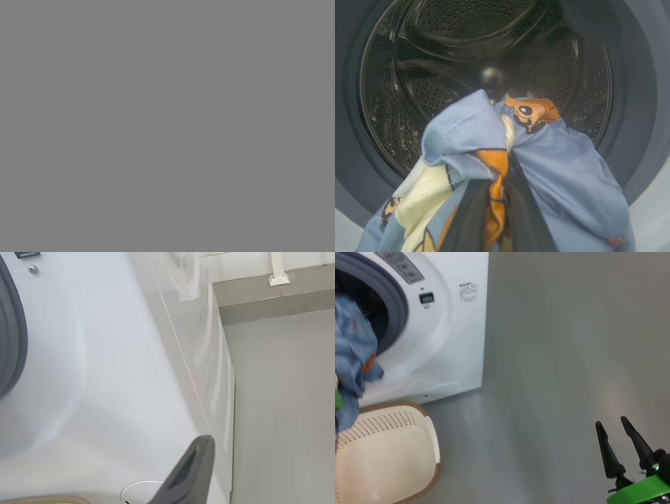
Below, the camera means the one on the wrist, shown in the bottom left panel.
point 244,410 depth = 28.6 inches
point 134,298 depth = 13.1 inches
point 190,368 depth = 17.4 inches
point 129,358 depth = 14.6 inches
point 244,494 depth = 21.4 inches
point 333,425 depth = 23.1 inches
